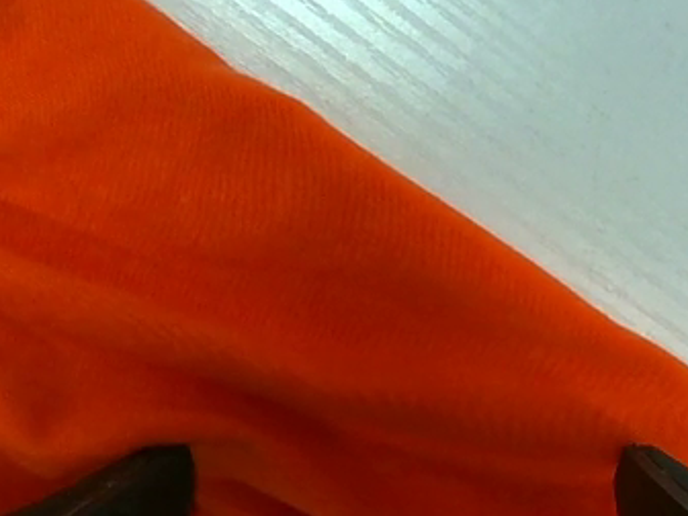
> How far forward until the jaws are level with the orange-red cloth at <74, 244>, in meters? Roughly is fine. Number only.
0.02
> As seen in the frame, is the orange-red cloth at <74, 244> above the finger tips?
yes
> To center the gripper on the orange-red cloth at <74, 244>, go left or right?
left
